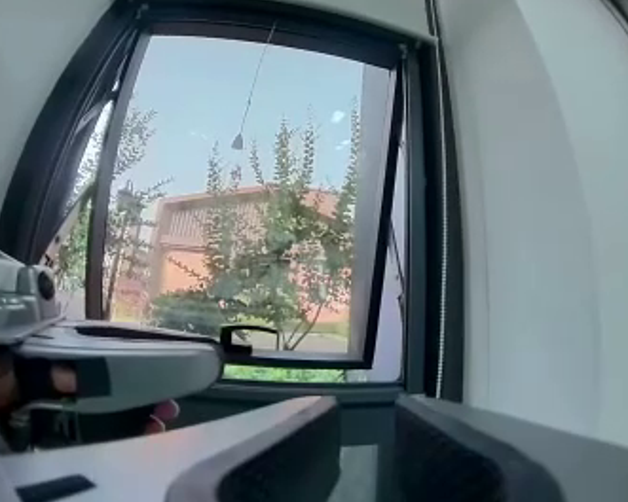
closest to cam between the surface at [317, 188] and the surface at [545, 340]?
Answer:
the surface at [545, 340]
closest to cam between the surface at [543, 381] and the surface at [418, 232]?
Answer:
the surface at [543, 381]
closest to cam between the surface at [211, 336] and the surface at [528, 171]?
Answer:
the surface at [528, 171]
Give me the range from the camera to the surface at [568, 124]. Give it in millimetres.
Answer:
228 mm
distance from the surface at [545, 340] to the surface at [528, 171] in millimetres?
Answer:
211 mm
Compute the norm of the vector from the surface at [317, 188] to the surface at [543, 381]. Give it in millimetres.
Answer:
560 mm
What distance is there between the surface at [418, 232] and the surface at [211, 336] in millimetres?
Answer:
491 mm
